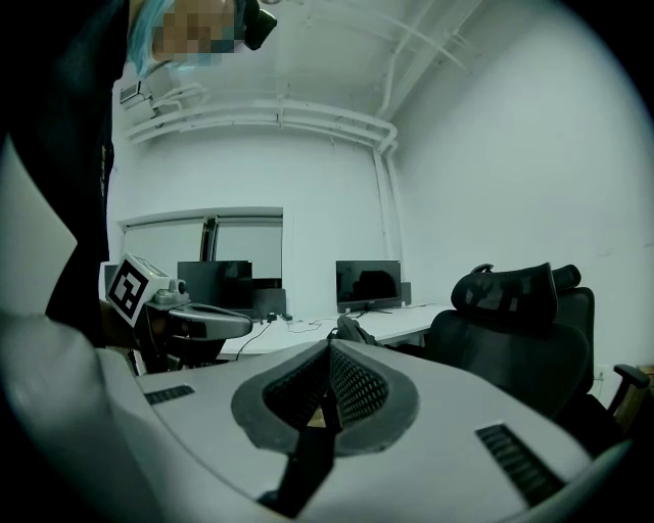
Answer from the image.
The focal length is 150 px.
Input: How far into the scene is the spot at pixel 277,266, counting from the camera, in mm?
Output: It's 1647 millimetres away.
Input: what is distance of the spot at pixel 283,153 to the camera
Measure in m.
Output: Depth: 1.632 metres.
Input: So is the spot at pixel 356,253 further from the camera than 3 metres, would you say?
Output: No
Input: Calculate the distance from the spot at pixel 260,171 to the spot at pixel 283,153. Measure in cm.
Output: Roughly 38.0 centimetres.
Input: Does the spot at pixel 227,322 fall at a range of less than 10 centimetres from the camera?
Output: No
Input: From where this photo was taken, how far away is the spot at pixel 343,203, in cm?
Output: About 172.4 centimetres.
